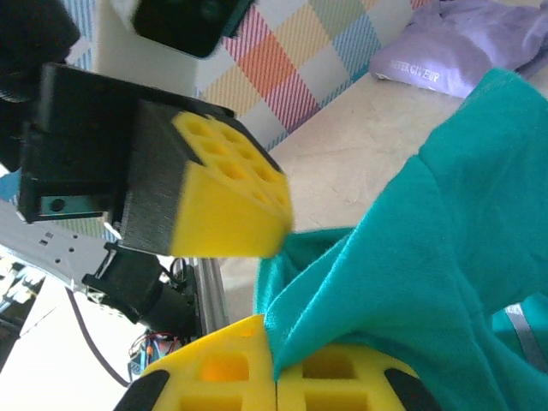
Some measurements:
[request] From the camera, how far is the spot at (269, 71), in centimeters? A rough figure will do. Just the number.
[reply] 66
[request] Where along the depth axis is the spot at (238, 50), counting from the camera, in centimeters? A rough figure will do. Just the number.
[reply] 63
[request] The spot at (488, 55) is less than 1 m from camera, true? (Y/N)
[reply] Y
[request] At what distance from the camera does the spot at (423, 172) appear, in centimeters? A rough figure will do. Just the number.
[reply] 9
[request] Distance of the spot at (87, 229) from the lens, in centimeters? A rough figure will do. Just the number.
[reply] 71
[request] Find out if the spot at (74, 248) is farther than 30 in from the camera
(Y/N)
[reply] N
